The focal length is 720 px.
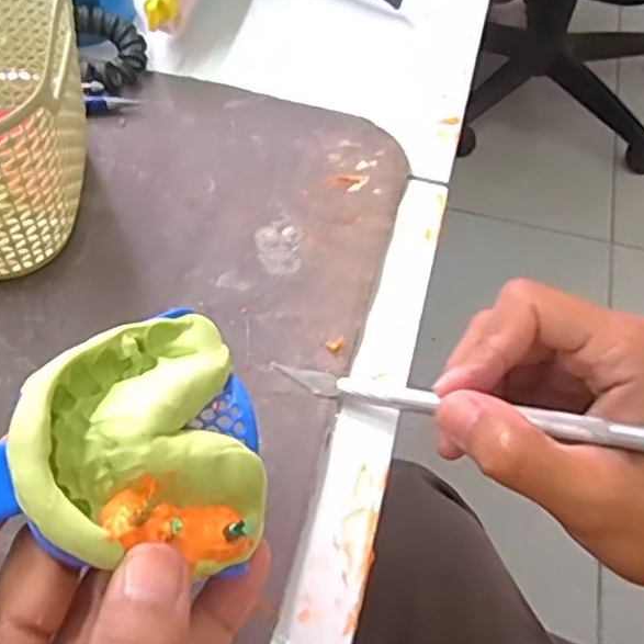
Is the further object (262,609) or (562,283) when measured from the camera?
(562,283)

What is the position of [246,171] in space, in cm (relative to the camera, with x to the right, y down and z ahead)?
(-3.5, -6.9, 32.7)

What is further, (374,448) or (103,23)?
(103,23)

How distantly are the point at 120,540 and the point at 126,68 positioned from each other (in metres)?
0.257

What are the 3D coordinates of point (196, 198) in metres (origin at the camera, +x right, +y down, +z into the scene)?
(-0.056, -0.055, 0.315)

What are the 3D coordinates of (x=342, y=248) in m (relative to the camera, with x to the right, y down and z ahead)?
(0.009, -0.031, 0.303)

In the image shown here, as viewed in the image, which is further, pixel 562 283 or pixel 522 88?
pixel 522 88

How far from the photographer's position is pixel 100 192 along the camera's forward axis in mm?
311

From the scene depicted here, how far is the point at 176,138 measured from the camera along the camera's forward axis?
0.336m

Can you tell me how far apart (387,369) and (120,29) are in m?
0.224

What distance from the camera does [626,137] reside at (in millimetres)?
1432

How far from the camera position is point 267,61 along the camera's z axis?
1.264 feet

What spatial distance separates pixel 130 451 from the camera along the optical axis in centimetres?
17.2

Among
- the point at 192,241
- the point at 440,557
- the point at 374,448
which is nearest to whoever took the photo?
the point at 374,448

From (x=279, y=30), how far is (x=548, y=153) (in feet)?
3.920

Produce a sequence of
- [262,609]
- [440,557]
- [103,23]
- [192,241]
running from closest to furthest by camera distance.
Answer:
[262,609] → [192,241] → [103,23] → [440,557]

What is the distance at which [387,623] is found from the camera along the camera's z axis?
15.14 inches

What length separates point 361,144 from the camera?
1.109 feet

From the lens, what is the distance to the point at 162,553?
0.550ft

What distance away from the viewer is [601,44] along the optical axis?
1.592 metres

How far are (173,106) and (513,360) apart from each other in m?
0.209

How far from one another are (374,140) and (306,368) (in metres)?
0.129

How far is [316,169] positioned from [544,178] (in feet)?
4.087
